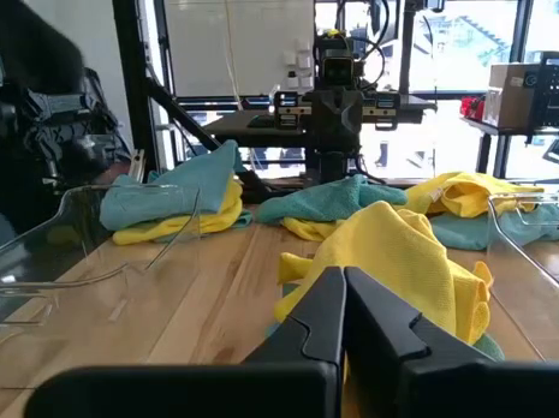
Q: Is the yellow microfiber towel at 384,242 further left than the gripper is? Answer in JSON.
A: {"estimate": false}
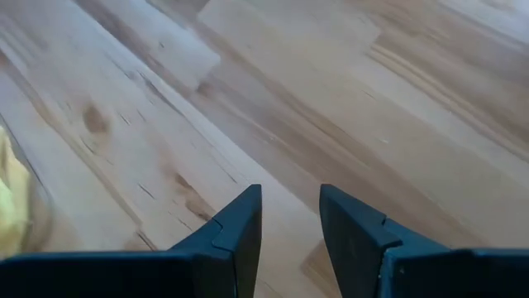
Q: Is the yellow microfiber towel at 15,177 further left than the gripper is? Answer in JSON.
A: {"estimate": true}
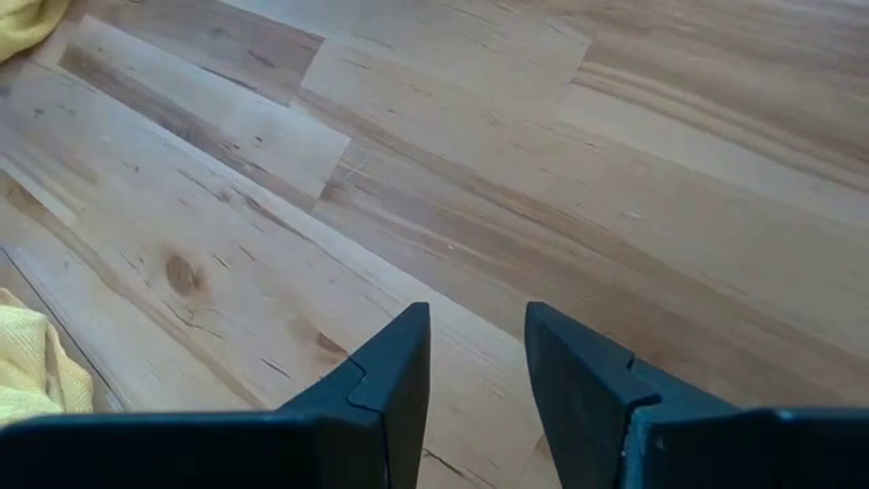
Q: Is the yellow towel at 46,386 further left than the gripper is? Answer in JSON.
A: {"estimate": true}
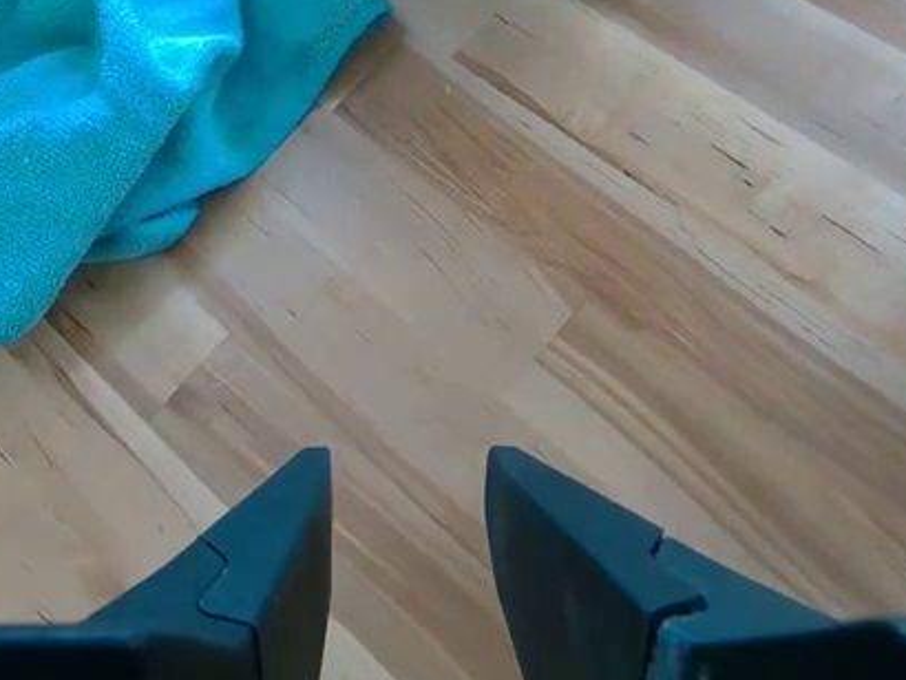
Q: Is the teal towel at 113,76 further left than the gripper is? Answer in JSON.
A: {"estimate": true}
